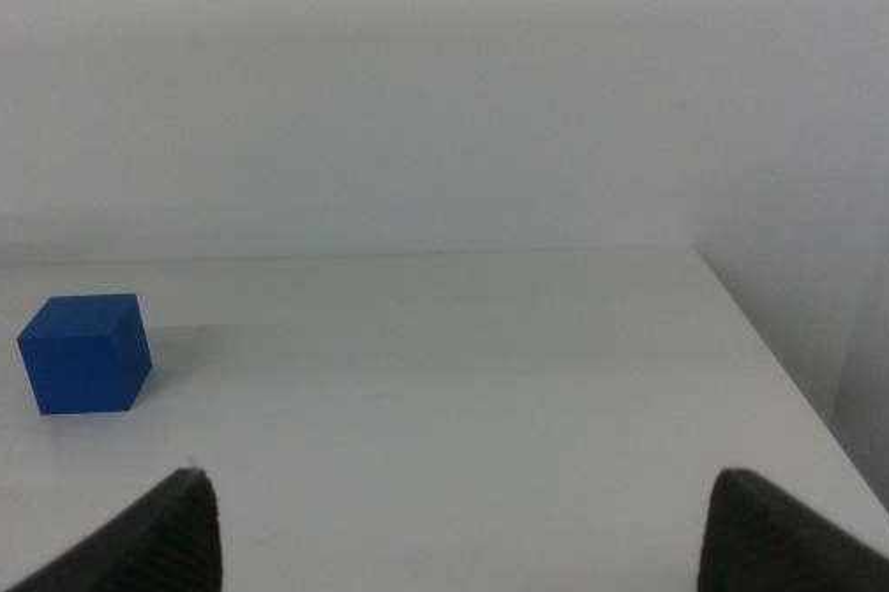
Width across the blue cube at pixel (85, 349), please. Around 0.070 metres, I'd say.
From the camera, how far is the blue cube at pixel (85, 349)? Approximately 0.433 metres.
